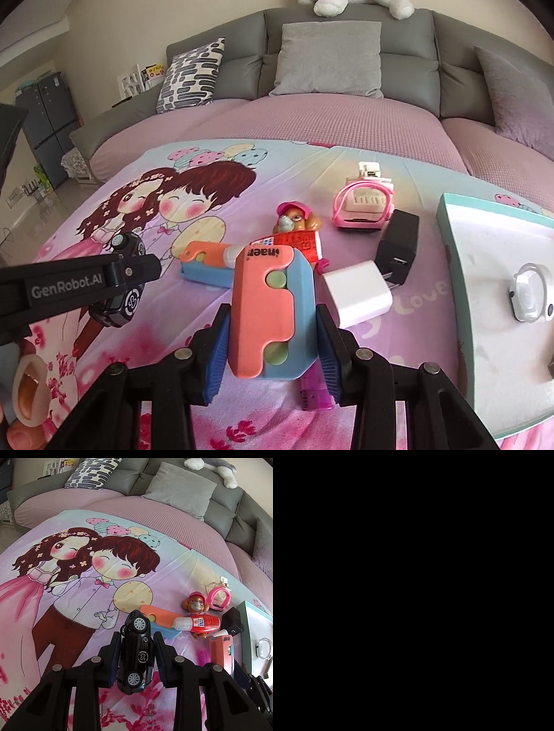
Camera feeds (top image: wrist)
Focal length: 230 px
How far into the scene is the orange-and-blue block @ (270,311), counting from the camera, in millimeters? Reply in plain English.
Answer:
The distance from the camera to the orange-and-blue block @ (270,311) is 103 millimeters.
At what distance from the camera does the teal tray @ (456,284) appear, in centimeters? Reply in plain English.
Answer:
Measured from the camera, the teal tray @ (456,284) is 14.3 centimeters away.
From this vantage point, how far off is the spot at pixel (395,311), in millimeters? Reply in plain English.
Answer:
In this image, the depth of the spot at pixel (395,311) is roughly 155 millimeters.
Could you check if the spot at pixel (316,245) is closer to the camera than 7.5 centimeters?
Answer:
No.
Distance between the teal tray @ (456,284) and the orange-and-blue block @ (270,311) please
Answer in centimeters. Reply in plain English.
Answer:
The actual distance between the teal tray @ (456,284) and the orange-and-blue block @ (270,311) is close to 15.4 centimeters.
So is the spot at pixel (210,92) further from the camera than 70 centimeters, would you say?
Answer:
Yes.
